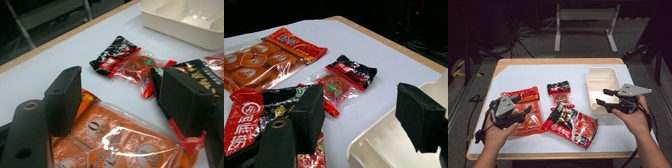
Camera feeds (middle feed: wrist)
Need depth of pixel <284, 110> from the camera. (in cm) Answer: 27.3
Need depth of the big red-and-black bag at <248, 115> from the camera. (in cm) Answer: 25.8
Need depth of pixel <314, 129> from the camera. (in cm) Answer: 7.5
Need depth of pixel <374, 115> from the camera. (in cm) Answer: 28.3
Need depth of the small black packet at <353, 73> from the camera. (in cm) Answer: 35.9
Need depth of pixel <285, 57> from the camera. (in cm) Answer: 38.8
